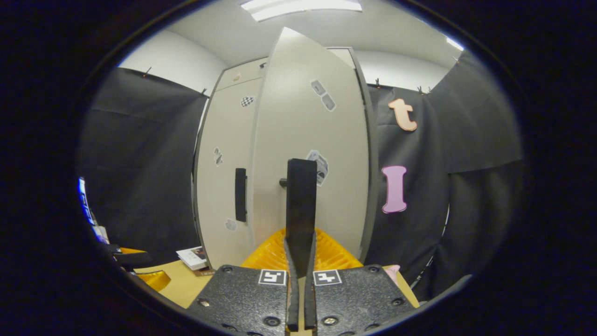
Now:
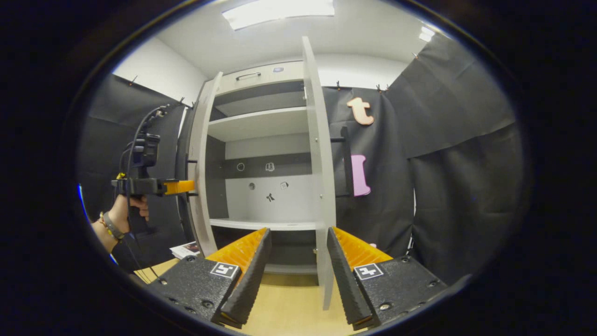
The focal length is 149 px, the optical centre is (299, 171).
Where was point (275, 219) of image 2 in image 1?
hidden
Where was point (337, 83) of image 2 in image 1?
[377, 81]
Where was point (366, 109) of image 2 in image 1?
[409, 113]
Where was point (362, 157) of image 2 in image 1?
[402, 169]
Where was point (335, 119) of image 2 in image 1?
[375, 122]
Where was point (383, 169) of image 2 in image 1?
[422, 183]
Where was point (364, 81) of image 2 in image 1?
[406, 81]
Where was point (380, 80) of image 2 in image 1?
[423, 82]
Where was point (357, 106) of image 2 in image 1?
[399, 108]
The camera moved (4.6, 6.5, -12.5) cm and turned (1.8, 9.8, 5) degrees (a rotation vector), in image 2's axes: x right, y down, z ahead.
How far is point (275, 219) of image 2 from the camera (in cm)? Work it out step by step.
Same point in image 1: hidden, so can't triangulate
Depth by eye ≈ 77.2 cm
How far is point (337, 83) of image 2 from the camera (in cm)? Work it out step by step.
Same point in image 1: (377, 81)
Lens distortion: too large to triangulate
Depth by eye ≈ 105.6 cm
